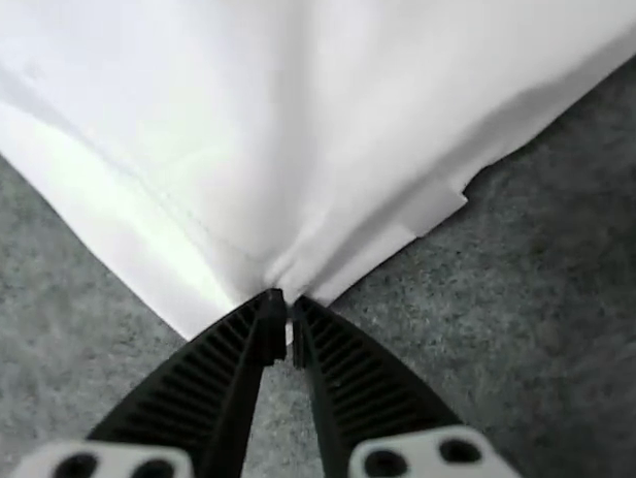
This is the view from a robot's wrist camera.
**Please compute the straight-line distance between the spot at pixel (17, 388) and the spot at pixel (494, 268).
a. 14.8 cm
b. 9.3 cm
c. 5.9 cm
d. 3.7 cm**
a

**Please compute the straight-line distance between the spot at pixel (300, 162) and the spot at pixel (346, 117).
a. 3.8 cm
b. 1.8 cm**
b

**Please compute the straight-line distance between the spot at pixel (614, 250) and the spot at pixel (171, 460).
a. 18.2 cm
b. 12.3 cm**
b

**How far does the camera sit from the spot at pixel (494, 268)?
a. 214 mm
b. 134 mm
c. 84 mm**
b

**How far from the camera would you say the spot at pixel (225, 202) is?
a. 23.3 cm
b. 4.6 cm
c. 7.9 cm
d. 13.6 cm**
d

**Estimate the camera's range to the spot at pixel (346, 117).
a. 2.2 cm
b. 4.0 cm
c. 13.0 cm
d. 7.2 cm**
c

